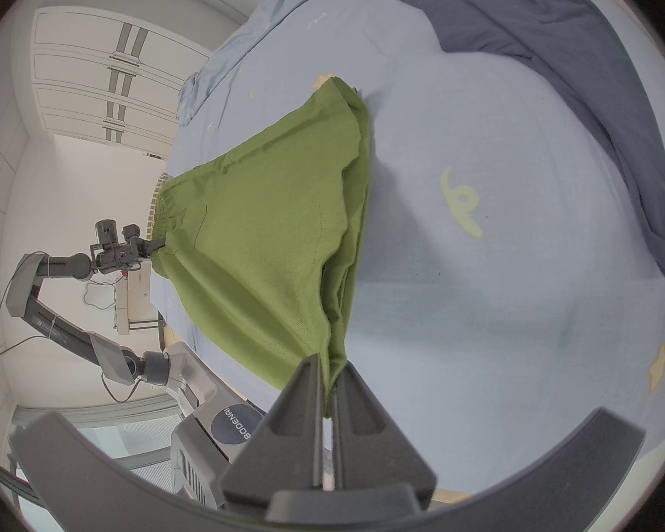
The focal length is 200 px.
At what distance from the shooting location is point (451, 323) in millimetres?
113

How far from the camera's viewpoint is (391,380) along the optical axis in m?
0.131

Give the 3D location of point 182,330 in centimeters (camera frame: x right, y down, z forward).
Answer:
(-33.9, 14.9, 36.7)

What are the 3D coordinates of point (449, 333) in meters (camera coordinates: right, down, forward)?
(0.075, 0.043, 0.113)

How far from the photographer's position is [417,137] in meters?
0.126

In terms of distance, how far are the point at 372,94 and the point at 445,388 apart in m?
0.247

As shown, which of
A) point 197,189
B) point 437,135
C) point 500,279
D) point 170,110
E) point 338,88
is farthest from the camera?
point 170,110

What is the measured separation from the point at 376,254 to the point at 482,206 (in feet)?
0.257

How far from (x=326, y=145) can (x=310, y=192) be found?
1.86 inches

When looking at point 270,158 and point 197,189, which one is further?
point 197,189

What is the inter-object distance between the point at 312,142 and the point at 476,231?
16.2 cm

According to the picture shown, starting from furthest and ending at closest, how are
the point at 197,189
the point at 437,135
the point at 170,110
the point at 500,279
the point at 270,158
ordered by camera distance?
the point at 170,110
the point at 197,189
the point at 270,158
the point at 437,135
the point at 500,279

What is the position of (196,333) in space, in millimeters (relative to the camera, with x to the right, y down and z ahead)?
(-255, 129, 315)

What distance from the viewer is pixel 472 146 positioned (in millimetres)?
106

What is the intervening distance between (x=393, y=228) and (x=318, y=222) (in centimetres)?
6.0

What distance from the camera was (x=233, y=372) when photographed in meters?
0.241

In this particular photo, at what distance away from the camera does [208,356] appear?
0.285 m

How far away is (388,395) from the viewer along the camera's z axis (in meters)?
0.131

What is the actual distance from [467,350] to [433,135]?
0.492 ft

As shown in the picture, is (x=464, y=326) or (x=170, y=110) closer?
(x=464, y=326)

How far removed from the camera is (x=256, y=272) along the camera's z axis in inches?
7.56

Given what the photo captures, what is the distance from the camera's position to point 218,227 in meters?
0.254

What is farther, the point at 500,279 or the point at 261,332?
the point at 261,332
